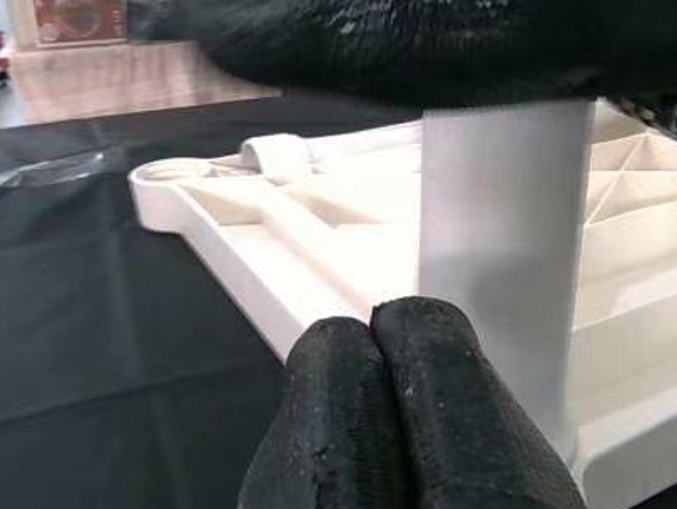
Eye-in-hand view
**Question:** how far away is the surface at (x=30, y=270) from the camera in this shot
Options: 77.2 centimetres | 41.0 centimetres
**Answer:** 41.0 centimetres

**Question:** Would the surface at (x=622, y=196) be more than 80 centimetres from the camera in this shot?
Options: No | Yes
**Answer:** No

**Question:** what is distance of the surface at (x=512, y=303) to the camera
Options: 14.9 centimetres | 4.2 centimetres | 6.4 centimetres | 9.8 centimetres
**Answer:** 14.9 centimetres

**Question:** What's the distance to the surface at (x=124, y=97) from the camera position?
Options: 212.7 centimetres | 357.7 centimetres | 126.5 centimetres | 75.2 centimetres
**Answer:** 126.5 centimetres

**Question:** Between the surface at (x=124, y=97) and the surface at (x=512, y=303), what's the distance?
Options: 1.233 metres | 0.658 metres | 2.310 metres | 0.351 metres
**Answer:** 1.233 metres

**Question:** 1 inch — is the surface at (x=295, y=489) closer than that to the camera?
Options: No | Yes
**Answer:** No

